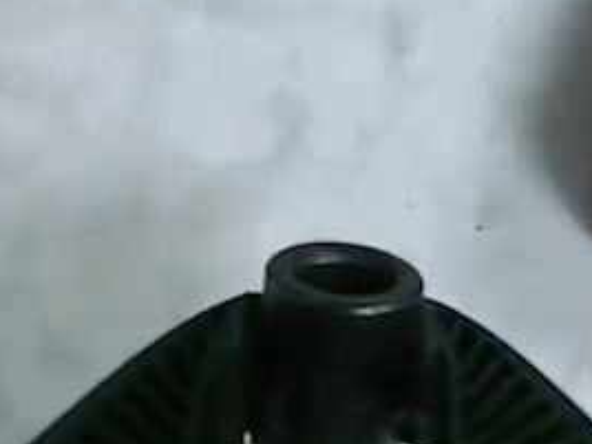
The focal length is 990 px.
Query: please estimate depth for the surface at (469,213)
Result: It's roughly 19.3 centimeters from the lens.
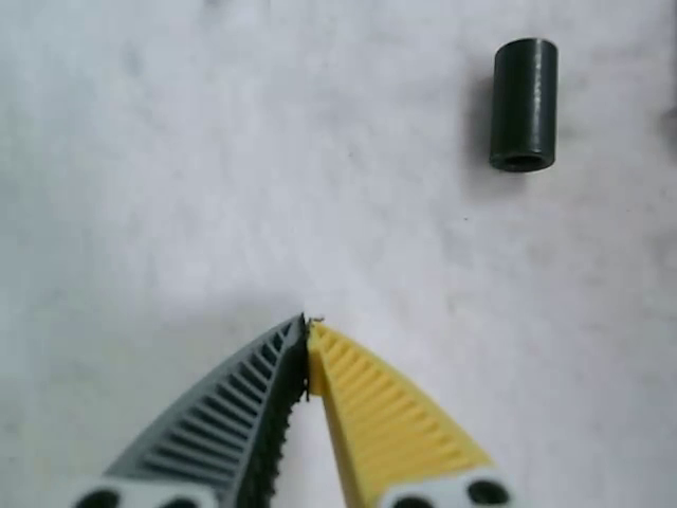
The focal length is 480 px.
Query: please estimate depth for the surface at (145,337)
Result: It's roughly 14.3 centimeters from the lens.
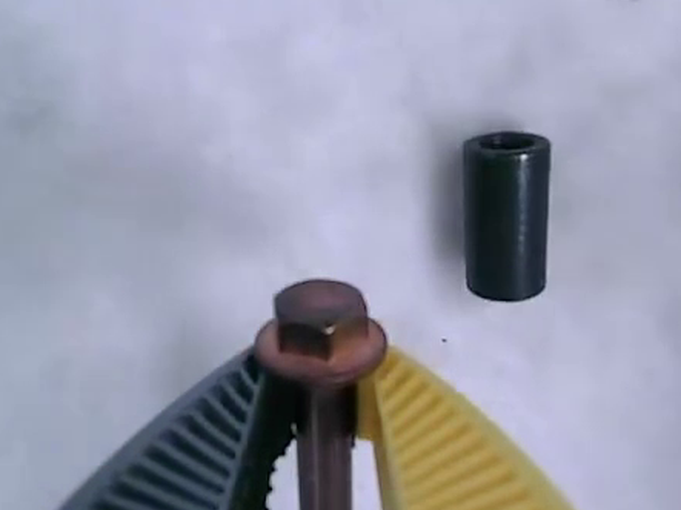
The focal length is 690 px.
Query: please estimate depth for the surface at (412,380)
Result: It's roughly 11.1 centimeters from the lens.
